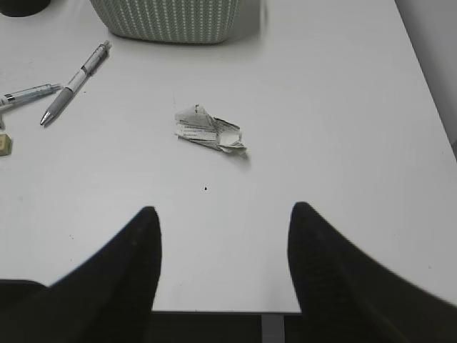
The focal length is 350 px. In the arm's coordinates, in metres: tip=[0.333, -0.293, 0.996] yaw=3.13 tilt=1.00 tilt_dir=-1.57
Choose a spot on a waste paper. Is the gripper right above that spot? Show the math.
Waste paper: at (209, 131)
Where the gripper would land: (226, 323)
Gap right in the image ≈ -0.016 m
Gap up in the image ≈ 0.189 m
Image right, in the arm's axes = (cos(yaw), sin(yaw)) = (cos(3.13), sin(3.13)) = (-1.000, 0.012)
Image up, in the arm's axes = (-sin(yaw), cos(yaw)) = (-0.012, -1.000)
Move = gap right * image right + gap up * image up = -0.016 * (-1.000, 0.012) + 0.189 * (-0.012, -1.000) = (0.014, -0.189) m
Goal = tip + move = (0.333, -0.293) + (0.014, -0.189) = (0.347, -0.482) m
Length of the move = sqrt(0.014^2 + (-0.189)^2) = 0.190 m
Lined up (within 0.02 m)? 0.190 >= 0.02, so no
